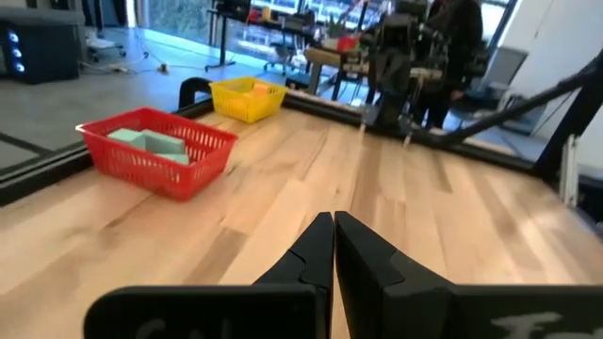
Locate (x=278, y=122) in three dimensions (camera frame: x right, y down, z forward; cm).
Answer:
(-5.6, -10.7, 65.6)

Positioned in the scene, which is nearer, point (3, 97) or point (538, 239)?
point (538, 239)

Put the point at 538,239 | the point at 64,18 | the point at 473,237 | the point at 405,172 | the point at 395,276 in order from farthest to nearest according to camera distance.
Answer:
the point at 64,18, the point at 405,172, the point at 538,239, the point at 473,237, the point at 395,276

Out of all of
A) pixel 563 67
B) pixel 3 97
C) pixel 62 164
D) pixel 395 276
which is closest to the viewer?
pixel 395 276

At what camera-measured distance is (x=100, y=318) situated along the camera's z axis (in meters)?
0.036

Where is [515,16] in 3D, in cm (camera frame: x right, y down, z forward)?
(293.4, -217.0, 418.9)

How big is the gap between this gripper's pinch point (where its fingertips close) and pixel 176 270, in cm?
21.4

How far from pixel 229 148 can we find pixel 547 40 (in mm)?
5390

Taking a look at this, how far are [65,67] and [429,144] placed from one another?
362.6 cm

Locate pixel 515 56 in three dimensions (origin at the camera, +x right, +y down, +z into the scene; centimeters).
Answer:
(228.7, -125.3, 326.6)

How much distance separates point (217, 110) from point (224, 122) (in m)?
0.056

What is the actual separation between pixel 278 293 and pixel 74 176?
1.366 feet

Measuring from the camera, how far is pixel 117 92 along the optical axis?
299.2 centimetres

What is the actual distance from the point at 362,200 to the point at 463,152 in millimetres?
396

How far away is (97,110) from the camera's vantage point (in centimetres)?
257.1

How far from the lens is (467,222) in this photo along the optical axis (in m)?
0.451

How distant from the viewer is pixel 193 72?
4133 millimetres

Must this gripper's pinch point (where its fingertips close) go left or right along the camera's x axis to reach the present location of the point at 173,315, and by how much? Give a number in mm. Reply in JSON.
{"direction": "left", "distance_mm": 26}

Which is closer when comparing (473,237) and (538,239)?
(473,237)

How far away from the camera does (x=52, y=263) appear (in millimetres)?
251

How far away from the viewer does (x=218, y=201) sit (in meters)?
0.373

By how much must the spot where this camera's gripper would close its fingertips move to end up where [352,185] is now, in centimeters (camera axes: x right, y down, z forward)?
(6.6, 0.0, 36.9)

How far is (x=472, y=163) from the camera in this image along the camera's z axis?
2.240ft

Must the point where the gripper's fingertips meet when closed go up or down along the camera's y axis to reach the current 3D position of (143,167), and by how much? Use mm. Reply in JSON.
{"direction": "up", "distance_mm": 25}

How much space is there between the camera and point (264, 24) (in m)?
4.338

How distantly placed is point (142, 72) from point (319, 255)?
14.178ft

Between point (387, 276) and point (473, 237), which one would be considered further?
point (473, 237)
